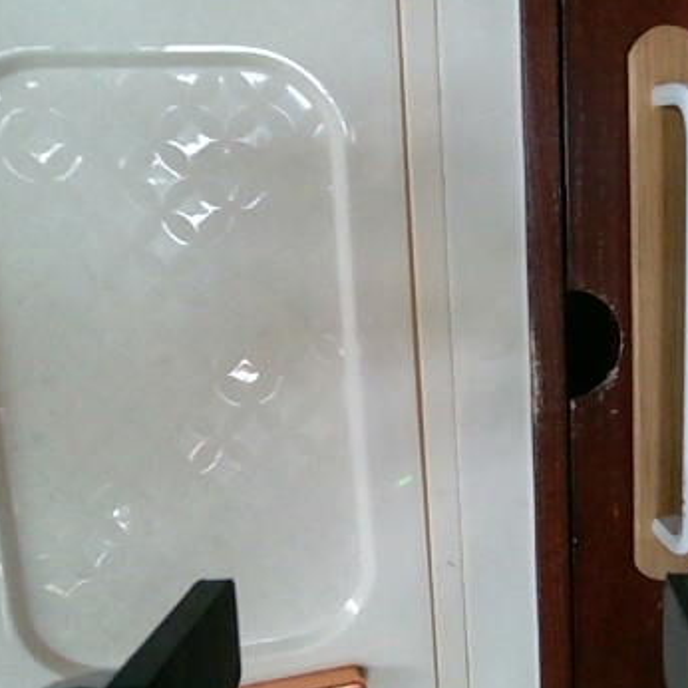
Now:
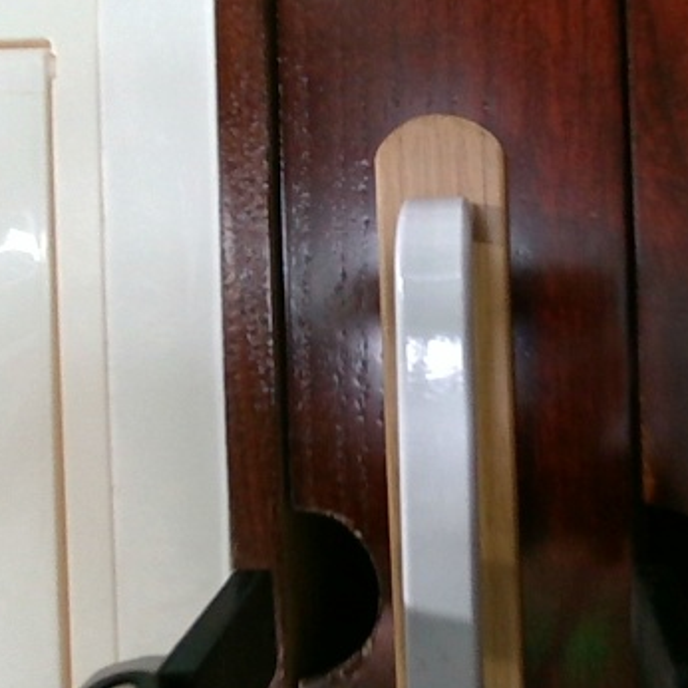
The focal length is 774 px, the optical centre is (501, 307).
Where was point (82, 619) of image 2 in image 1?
[425, 372]
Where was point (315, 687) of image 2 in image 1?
[581, 400]
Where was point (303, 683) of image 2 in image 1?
[573, 399]
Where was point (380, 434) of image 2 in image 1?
[627, 239]
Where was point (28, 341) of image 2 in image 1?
[384, 179]
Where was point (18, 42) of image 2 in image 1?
out of view
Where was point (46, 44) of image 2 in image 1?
out of view
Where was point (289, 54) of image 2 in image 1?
out of view
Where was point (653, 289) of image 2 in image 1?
out of view
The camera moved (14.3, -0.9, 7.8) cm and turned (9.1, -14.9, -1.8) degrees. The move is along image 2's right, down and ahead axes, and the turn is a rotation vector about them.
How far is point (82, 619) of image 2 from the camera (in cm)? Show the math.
Same point in image 1: (425, 372)
Lens distortion: small
Without the rotation = (425, 372) rotated by (-9.1, 14.9, 1.8) degrees = (625, 501)
Shift in x = 625 - 82 = 543 px
Pixels from centre = 625 - 501 = 124 px
Depth = (focal length × move right - pixels from centre × move ahead) / shift = (774 × 14.3 - 124 × 7.8) / 543 = (11068.2 - 967.2) / 543 = 10101 / 543 = 18.6 cm
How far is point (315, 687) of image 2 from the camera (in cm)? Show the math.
Same point in image 1: (581, 400)
Lens distortion: small
Without the rotation = (581, 400) rotated by (-9.1, 14.9, 1.8) degrees = (797, 546)
Shift in x = 797 - 315 = 482 px
Pixels from centre = 797 - 501 = 296 px
Depth = (focal length × move right - pixels from centre × move ahead) / shift = (774 × 14.3 - 296 × 7.8) / 482 = (11068.2 - 2308.8) / 482 = 8759.4 / 482 = 18.2 cm
